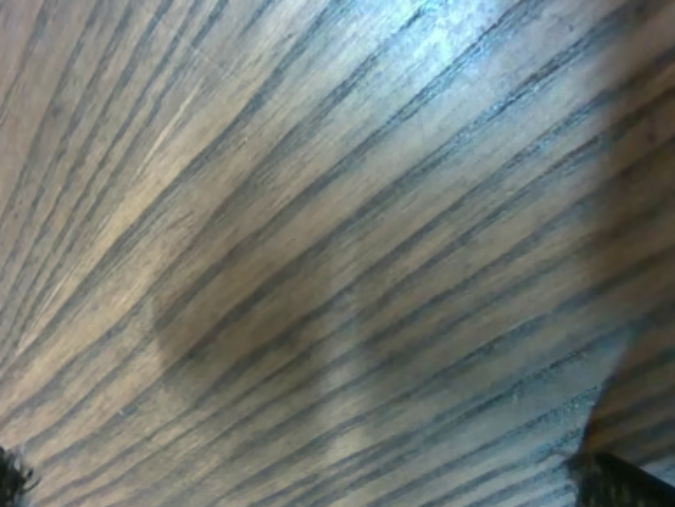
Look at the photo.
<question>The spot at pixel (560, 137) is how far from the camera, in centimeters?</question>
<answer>8.3 cm</answer>
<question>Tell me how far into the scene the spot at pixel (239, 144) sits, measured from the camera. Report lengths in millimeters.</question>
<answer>101 mm</answer>
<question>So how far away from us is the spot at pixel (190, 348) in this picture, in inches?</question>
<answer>4.9 in</answer>
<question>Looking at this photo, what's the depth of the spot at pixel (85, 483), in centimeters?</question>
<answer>15.8 cm</answer>
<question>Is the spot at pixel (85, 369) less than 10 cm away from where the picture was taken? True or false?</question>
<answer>False</answer>
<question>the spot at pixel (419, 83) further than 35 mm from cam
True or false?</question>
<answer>True</answer>
